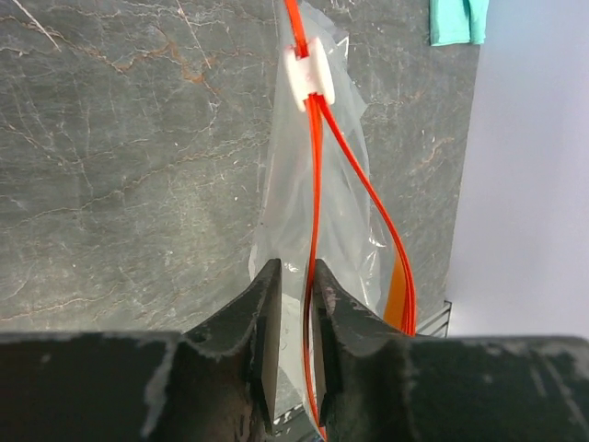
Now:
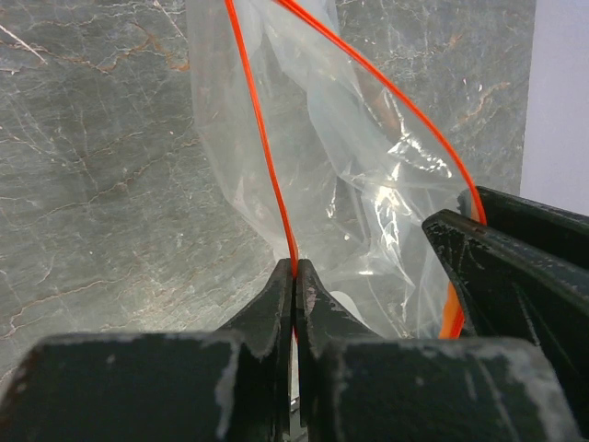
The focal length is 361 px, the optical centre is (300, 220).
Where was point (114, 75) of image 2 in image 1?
[128, 76]
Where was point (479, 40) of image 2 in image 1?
[436, 98]
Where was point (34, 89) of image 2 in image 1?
[41, 76]
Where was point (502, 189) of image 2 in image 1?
[441, 231]
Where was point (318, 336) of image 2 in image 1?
on the gripper
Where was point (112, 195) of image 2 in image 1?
[107, 203]
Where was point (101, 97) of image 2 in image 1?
[112, 96]
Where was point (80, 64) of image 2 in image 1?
[96, 58]
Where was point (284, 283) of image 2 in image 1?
on the gripper
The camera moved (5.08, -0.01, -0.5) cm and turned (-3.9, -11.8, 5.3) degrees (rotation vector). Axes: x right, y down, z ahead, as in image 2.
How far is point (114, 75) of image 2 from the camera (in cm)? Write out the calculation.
Match in image 1: (128, 76)
Lens distortion: small
Corrected for the turn = (128, 76) rotated by (3.9, 11.8, -5.3) degrees = (196, 71)
Shift in x = 196 - 114 = 82 px
Pixels from centre = 196 - 300 = -104 px
Depth = (focal length * move right - pixels from centre * move ahead) / shift = (361 * 5.08 - (-104) * (-0.5)) / 82 = (1833.88 - 52) / 82 = 1781.88 / 82 = 21.7 cm
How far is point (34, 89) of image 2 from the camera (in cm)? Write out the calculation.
Match in image 1: (41, 76)
Lens distortion: small
Corrected for the turn = (41, 76) rotated by (3.9, 11.8, -5.3) degrees = (124, 85)
Shift in x = 124 - 34 = 90 px
Pixels from centre = 124 - 300 = -176 px
Depth = (focal length * move right - pixels from centre * move ahead) / shift = (361 * 5.08 - (-176) * (-0.5)) / 90 = (1833.88 - 88) / 90 = 1745.88 / 90 = 19.4 cm
